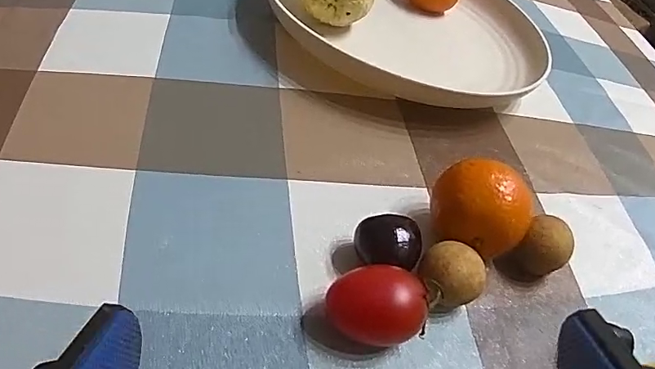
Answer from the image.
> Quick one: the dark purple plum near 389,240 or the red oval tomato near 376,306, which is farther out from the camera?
the dark purple plum
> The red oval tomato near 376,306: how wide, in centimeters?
approximately 4.0 centimeters
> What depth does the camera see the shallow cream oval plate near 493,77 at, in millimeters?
approximately 367 millimeters
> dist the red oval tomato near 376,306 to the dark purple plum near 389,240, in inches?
approximately 1.4 inches
